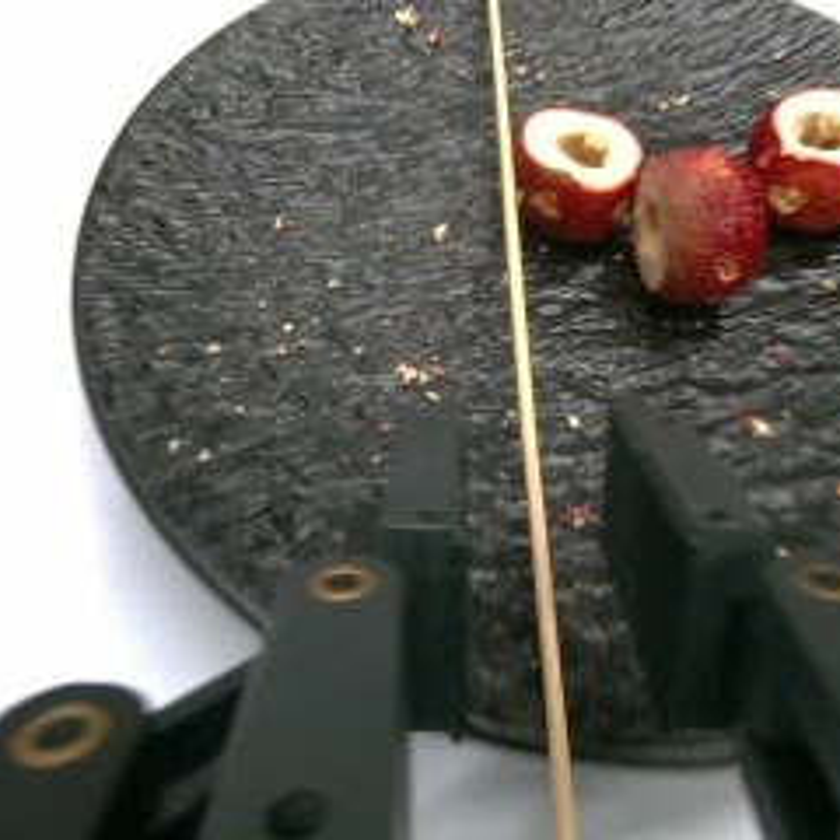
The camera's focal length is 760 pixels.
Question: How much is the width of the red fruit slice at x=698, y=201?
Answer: 1.0 inches

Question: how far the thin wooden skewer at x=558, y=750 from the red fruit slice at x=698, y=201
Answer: 4.0 inches

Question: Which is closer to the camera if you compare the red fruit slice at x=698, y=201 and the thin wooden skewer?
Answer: The thin wooden skewer

